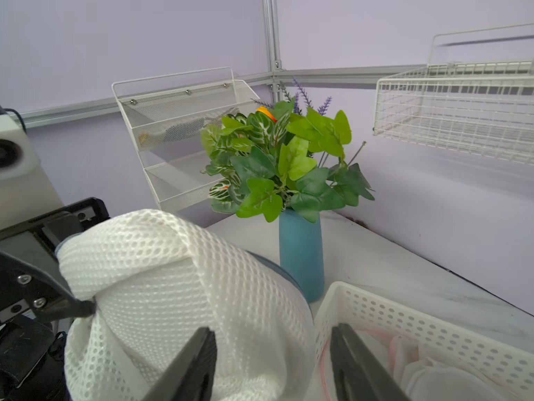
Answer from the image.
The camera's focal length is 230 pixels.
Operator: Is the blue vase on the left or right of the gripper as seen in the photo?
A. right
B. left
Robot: A
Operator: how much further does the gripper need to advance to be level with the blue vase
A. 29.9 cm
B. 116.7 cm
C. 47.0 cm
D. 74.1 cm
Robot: A
